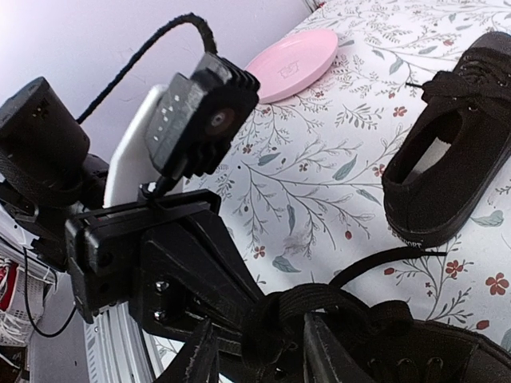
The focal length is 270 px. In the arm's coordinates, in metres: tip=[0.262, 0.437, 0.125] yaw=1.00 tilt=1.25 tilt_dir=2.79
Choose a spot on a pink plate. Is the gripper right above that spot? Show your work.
Pink plate: at (293, 63)
Where the gripper would land: (278, 334)
Gap right in the picture: about 0.017 m
Gap up in the picture: about 0.435 m
Picture right, in the arm's axes = (cos(yaw), sin(yaw)) = (cos(1.00), sin(1.00)) = (0.540, 0.841)
Picture up, in the arm's axes = (-sin(yaw), cos(yaw)) = (-0.841, 0.540)
Move = gap right * picture right + gap up * picture up = 0.017 * (0.540, 0.841) + 0.435 * (-0.841, 0.540) = (-0.357, 0.249) m
New position = tip + move = (0.262, 0.437) + (-0.357, 0.249) = (-0.095, 0.686) m
Distance to move = sqrt((-0.357)^2 + 0.249^2) = 0.435 m
Lined up (within 0.02 m)? 0.435 >= 0.02, so no
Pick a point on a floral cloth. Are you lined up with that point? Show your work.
Floral cloth: at (297, 183)
Where the gripper would land: (278, 334)
Gap right in the picture: about -0.021 m (as if seen from straight overhead; perspective puts the point's pixel right of the landing spot)
Gap up in the picture: about 0.174 m
Picture right, in the arm's axes = (cos(yaw), sin(yaw)) = (cos(1.00), sin(1.00)) = (0.540, 0.841)
Picture up, in the arm's axes = (-sin(yaw), cos(yaw)) = (-0.841, 0.540)
Move = gap right * picture right + gap up * picture up = -0.021 * (0.540, 0.841) + 0.174 * (-0.841, 0.540) = (-0.158, 0.076) m
New position = tip + move = (0.262, 0.437) + (-0.158, 0.076) = (0.104, 0.513) m
Distance to move = sqrt((-0.158)^2 + 0.076^2) = 0.175 m
Lined up (within 0.02 m)? 0.175 >= 0.02, so no
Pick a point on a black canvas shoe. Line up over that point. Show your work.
Black canvas shoe: at (455, 149)
Where the gripper would land: (278, 334)
Gap right in the picture: about 0.117 m
Gap up in the picture: about 0.093 m
Picture right, in the arm's axes = (cos(yaw), sin(yaw)) = (cos(1.00), sin(1.00)) = (0.540, 0.841)
Picture up, in the arm's axes = (-sin(yaw), cos(yaw)) = (-0.841, 0.540)
Move = gap right * picture right + gap up * picture up = 0.117 * (0.540, 0.841) + 0.093 * (-0.841, 0.540) = (-0.015, 0.149) m
New position = tip + move = (0.262, 0.437) + (-0.015, 0.149) = (0.247, 0.586) m
Distance to move = sqrt((-0.015)^2 + 0.149^2) = 0.150 m
Lined up to begin with (within 0.02 m)? 0.150 >= 0.02, so no
